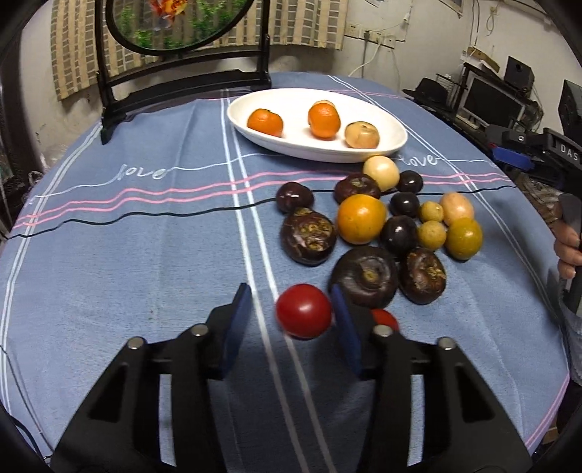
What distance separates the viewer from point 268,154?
24.1 centimetres

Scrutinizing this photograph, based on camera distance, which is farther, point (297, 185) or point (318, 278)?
point (297, 185)

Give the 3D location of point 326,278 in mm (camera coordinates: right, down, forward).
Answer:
(24, 33, 149)

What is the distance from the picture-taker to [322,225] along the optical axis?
155 mm

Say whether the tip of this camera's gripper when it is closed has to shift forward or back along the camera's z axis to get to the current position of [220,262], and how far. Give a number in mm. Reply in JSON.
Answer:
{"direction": "forward", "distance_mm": 20}

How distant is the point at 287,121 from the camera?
11.91 inches

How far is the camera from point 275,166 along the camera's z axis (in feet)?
0.743

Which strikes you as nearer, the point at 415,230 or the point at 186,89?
the point at 415,230

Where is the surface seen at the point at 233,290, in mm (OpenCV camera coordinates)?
(-37, 39, 139)

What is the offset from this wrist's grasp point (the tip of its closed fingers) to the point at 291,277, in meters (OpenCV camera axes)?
(0.000, -0.003, 0.019)

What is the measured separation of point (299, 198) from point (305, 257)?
51 millimetres

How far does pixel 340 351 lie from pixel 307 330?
1.11 inches

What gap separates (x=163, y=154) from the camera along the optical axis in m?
0.237

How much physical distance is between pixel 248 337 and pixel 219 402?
0.044 meters

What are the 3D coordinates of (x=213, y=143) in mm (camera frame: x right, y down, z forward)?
(-99, -111, 258)

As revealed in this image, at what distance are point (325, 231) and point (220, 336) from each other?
3.94 inches

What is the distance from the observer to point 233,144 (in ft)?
0.835

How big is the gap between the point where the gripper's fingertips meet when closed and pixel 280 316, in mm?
21

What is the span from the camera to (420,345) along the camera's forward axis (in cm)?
7.1

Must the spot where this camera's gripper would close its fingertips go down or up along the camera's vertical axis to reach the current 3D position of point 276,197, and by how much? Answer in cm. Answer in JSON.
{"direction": "up", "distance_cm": 6.2}

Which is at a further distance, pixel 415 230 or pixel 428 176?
pixel 428 176

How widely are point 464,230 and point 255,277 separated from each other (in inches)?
6.94

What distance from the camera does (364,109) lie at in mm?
336

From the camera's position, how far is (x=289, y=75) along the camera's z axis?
51.2 centimetres

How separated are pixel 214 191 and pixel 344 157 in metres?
0.130

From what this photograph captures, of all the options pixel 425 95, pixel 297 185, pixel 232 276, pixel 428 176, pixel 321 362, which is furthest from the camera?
pixel 425 95

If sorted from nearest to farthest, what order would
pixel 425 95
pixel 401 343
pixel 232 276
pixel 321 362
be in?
pixel 401 343
pixel 321 362
pixel 232 276
pixel 425 95
